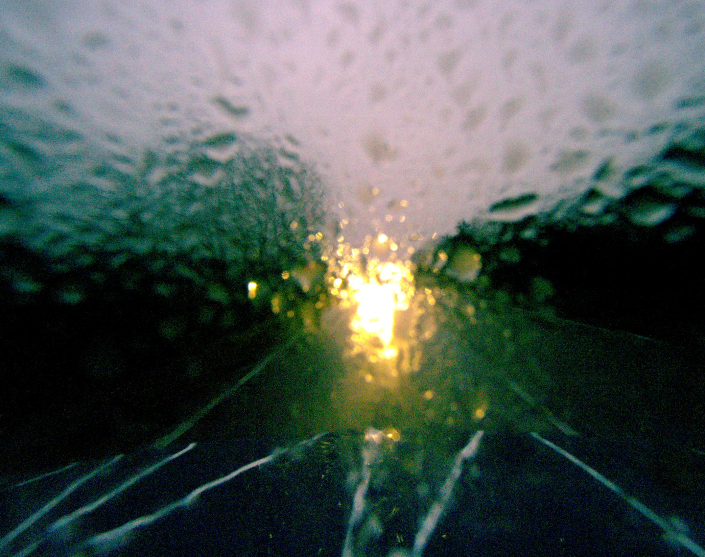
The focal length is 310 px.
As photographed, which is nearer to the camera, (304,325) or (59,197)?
(304,325)

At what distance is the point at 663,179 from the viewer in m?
11.7

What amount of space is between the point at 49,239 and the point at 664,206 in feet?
106

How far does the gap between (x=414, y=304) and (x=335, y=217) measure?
28.6 meters

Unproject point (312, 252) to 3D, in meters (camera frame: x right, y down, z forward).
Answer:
(-4.95, -3.32, 40.07)

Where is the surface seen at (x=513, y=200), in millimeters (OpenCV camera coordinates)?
(13430, -6407, 24456)

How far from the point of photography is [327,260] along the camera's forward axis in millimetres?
41502

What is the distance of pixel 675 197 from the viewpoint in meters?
11.3

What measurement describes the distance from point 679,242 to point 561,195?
851 centimetres

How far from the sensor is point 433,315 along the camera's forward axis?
11.9 m

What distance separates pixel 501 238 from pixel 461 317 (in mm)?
17339

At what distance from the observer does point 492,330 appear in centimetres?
843

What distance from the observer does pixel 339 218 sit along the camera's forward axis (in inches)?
1650

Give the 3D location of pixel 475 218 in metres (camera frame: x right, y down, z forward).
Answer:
(16.07, -7.79, 38.79)

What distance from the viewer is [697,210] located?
10553 millimetres

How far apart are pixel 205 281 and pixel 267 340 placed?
24.6 meters

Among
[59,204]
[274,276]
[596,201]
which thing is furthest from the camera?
[274,276]

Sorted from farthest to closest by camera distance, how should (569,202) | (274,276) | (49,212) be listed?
(274,276) > (49,212) > (569,202)

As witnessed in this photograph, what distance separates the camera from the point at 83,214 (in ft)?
89.8

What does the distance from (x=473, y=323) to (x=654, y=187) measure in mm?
10294

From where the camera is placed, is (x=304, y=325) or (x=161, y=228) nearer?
(x=304, y=325)

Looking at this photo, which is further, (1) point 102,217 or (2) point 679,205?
(1) point 102,217

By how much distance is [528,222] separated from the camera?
23814 millimetres
